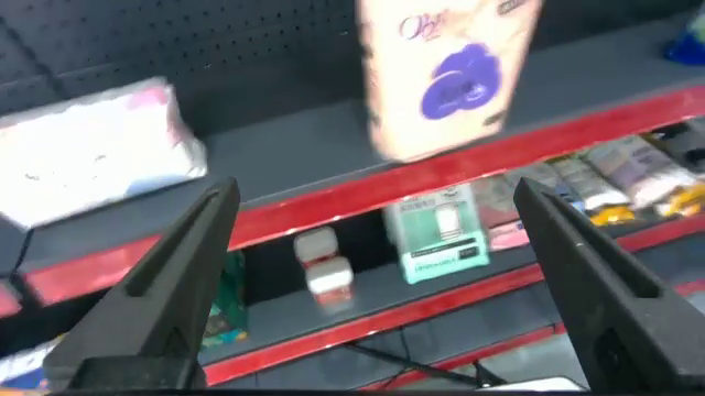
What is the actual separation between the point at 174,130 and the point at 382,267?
0.507 meters

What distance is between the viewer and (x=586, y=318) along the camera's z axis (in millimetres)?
86

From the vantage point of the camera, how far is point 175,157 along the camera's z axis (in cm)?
37.2

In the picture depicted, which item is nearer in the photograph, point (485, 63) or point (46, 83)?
point (485, 63)

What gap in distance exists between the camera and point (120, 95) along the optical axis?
1.179 feet

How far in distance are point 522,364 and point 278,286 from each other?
0.871 meters

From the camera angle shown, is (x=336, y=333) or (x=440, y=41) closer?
(x=440, y=41)

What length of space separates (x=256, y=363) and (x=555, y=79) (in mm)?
677

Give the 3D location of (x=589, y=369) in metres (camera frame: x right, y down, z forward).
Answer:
(0.058, 0.039, 0.085)

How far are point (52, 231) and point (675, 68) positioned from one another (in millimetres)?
759

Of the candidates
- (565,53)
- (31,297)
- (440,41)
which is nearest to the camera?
(440,41)

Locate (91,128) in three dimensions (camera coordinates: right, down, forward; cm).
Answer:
(-24.4, -7.5, 33.5)

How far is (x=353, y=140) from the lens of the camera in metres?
0.422

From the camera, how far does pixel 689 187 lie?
0.737m

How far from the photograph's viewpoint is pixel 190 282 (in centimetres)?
8.7

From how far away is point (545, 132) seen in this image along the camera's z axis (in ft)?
1.333

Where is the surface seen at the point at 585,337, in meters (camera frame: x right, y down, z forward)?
(0.058, 0.032, 0.087)

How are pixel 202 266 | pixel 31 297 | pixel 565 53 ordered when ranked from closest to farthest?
pixel 202 266
pixel 31 297
pixel 565 53

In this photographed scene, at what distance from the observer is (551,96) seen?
0.432 metres

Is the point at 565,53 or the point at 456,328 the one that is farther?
the point at 456,328

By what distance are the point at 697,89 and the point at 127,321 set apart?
0.613m

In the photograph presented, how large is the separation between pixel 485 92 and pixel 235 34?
1.198ft

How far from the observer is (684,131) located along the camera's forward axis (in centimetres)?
80.1
